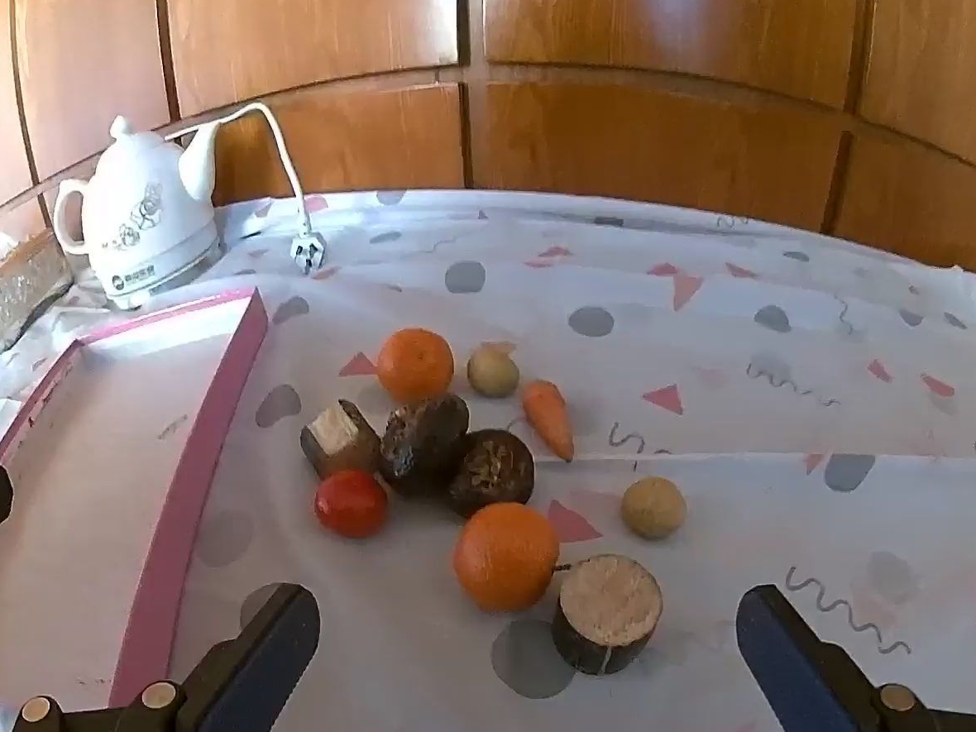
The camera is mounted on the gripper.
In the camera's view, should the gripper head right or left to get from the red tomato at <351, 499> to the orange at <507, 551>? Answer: right
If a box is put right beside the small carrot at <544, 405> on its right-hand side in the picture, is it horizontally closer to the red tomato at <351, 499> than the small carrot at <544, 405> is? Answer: no
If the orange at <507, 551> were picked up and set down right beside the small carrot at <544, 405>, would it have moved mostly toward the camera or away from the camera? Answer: away from the camera
